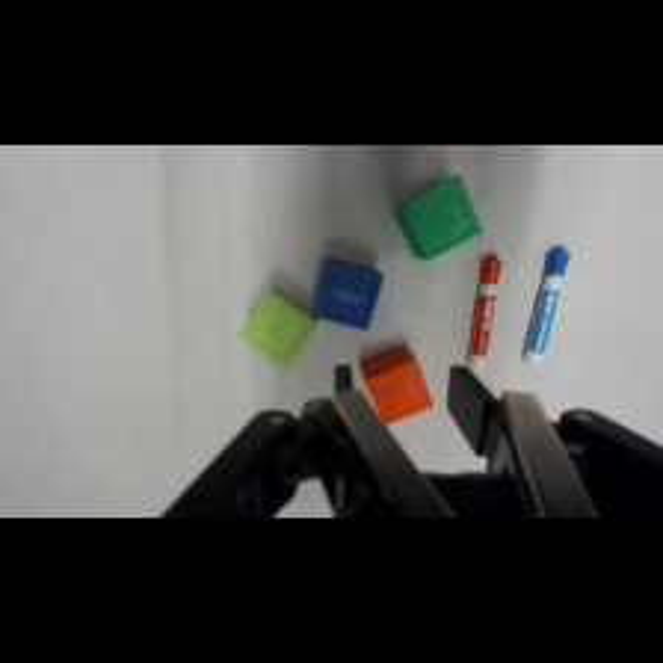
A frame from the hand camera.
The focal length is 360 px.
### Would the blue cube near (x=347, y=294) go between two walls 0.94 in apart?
No.

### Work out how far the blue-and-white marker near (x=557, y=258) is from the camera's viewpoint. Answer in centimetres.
37.5 cm.

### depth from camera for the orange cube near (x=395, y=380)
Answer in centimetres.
36.6 cm.

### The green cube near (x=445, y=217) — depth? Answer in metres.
0.325 m.

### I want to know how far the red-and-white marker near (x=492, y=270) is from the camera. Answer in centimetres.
37.6 cm.

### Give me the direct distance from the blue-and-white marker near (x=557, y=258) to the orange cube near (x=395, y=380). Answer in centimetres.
21.4 cm.

